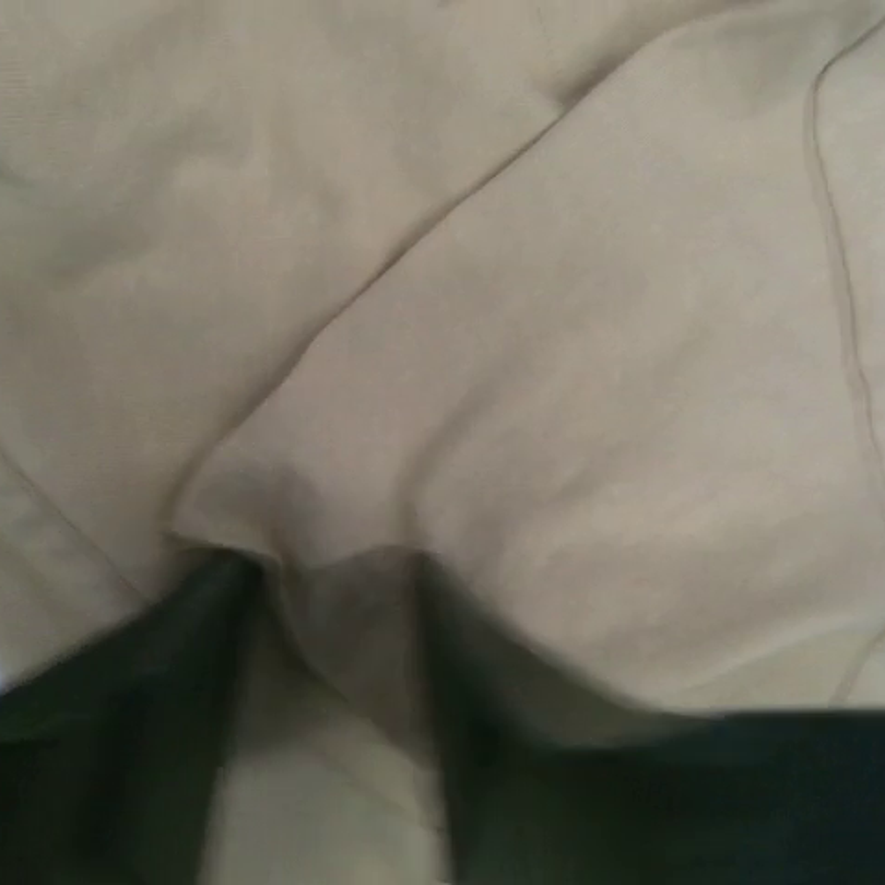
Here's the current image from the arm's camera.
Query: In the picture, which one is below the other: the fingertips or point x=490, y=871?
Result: point x=490, y=871
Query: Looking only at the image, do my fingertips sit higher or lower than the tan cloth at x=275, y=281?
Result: lower
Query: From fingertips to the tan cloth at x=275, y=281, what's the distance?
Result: roughly 5.9 cm
